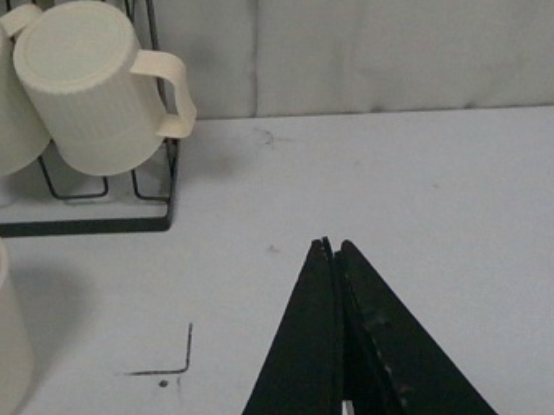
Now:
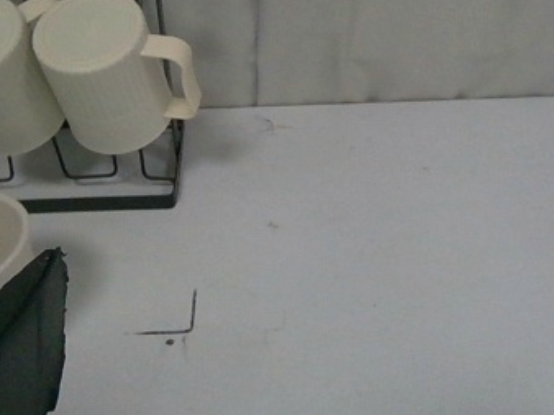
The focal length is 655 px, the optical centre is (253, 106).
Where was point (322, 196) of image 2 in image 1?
[325, 216]
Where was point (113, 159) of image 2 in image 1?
[104, 180]
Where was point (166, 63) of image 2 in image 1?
[158, 80]
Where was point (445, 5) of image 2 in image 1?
[454, 12]
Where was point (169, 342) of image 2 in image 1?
[163, 383]
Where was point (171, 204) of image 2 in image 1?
[165, 226]
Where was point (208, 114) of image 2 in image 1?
[205, 125]
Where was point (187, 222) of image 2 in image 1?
[182, 246]
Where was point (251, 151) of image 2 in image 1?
[250, 167]
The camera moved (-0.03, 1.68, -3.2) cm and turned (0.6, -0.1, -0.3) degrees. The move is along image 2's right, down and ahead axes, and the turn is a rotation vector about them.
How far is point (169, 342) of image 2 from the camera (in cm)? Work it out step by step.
Match in image 1: (163, 383)
Lens distortion: small
Without the rotation = (163, 383) rotated by (-0.6, 0.1, 0.3) degrees = (162, 391)
Parallax in y = 391 - 342 = 49 px
Pixels from centre = 391 - 106 = 285 px
Depth = (focal length × move down - pixels from centre × move ahead) / parallax = (655 × 1.68 - 285 × (-3.2)) / 49 = (1100.4 - (-912)) / 49 = 2012.4 / 49 = 41.1 cm
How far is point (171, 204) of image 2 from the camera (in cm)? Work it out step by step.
Match in image 1: (165, 226)
Lens distortion: small
Without the rotation = (165, 226) rotated by (-0.6, 0.1, 0.3) degrees = (165, 233)
Parallax in y = 233 - 204 = 29 px
Pixels from centre = 233 - 106 = 127 px
Depth = (focal length × move down - pixels from centre × move ahead) / parallax = (655 × 1.68 - 127 × (-3.2)) / 29 = (1100.4 - (-406.4)) / 29 = 1506.8 / 29 = 52.0 cm
